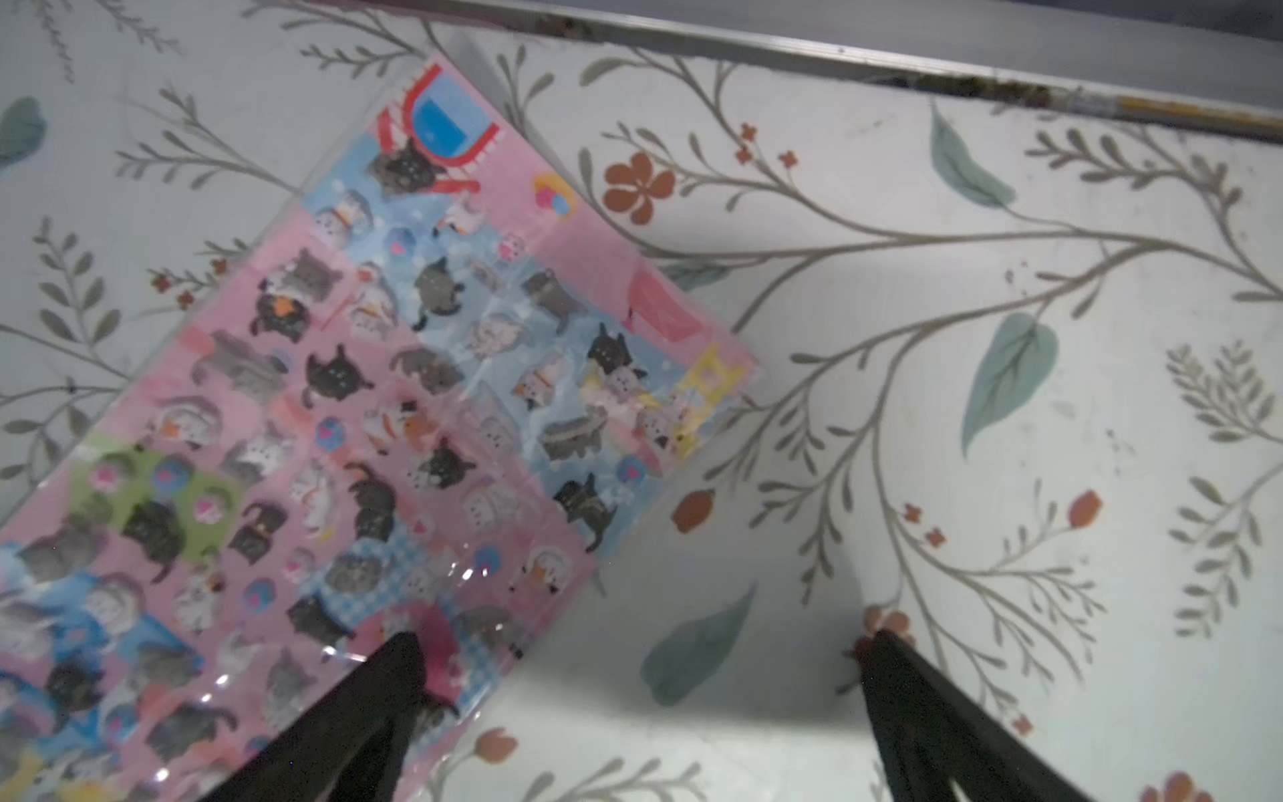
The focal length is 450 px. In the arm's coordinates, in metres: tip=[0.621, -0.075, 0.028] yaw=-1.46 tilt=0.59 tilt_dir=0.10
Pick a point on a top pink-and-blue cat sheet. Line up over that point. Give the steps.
Top pink-and-blue cat sheet: at (381, 458)
Where the gripper would land: (641, 652)
Gap right in the image: about -0.057 m
Gap up in the image: about 0.040 m
Image right, in the arm's axes = (cos(yaw), sin(yaw)) = (cos(-1.46), sin(-1.46)) = (0.111, -0.994)
Image up, in the arm's axes = (-sin(yaw), cos(yaw)) = (0.994, 0.111)
Move = gap right * image right + gap up * image up = -0.057 * (0.111, -0.994) + 0.040 * (0.994, 0.111) = (0.033, 0.061) m
Target = tip + move = (0.621, -0.075) + (0.033, 0.061) = (0.654, -0.014) m
Length of the move = sqrt(0.033^2 + 0.061^2) = 0.069 m
Lined up before the move (within 0.02 m)? 0.069 >= 0.02, so no
